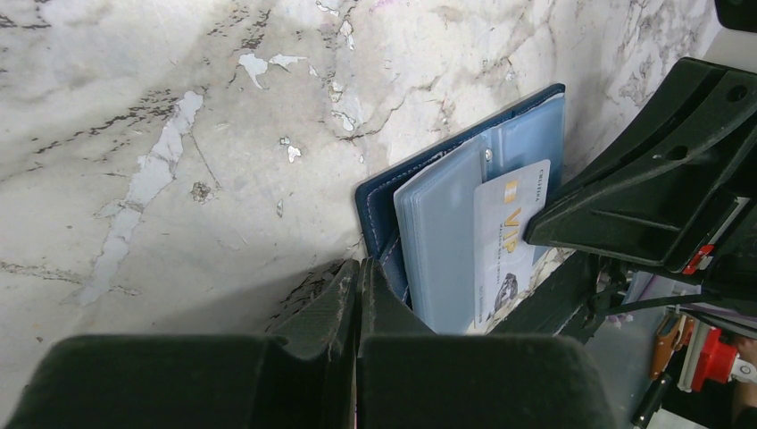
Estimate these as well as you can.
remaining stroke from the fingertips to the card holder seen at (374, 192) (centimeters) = 2.0
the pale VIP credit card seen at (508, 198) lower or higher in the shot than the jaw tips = higher
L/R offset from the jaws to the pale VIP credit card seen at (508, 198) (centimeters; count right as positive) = +7.0
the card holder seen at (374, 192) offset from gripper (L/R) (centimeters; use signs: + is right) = +0.4
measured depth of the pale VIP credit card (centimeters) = 19.0
